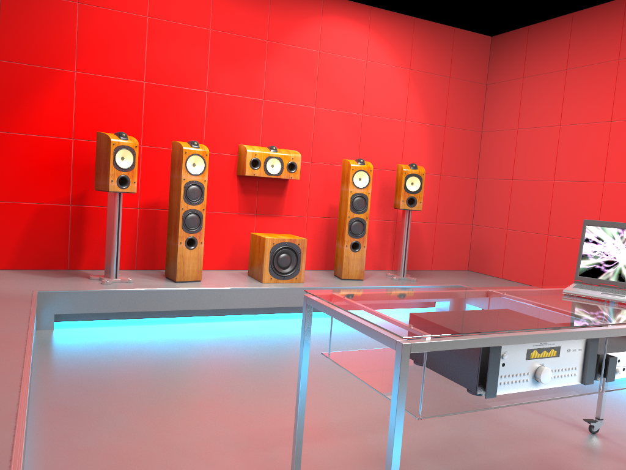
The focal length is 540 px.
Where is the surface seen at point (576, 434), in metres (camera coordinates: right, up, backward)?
(1.20, -0.90, -2.46)

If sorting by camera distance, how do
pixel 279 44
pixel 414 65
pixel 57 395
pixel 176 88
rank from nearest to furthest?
pixel 57 395 < pixel 176 88 < pixel 279 44 < pixel 414 65

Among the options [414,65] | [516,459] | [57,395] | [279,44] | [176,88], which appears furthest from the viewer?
[414,65]

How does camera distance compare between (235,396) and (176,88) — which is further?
(176,88)

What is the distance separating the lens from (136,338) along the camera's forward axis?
341 cm

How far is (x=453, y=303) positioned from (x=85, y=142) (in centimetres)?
338

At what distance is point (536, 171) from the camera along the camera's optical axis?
5.15 m

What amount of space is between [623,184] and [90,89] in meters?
4.26

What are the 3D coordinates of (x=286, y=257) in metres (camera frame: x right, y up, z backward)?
(-0.21, -0.18, -4.30)

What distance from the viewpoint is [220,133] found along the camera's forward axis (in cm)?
458

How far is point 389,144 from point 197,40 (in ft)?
6.70

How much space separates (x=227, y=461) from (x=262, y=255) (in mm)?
2360

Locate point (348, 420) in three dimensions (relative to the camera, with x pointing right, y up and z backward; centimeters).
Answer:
(16, -83, -242)

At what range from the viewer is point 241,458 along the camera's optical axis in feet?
6.63

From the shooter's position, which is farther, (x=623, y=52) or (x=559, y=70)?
(x=559, y=70)

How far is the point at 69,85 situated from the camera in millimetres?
4048

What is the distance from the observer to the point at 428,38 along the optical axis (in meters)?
5.39

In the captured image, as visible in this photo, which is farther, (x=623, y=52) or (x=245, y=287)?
(x=623, y=52)

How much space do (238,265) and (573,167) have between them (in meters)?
3.08

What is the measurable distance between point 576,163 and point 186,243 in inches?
134

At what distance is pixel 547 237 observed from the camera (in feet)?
16.5

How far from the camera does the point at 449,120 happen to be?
561 centimetres

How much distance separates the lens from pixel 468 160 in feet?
19.0
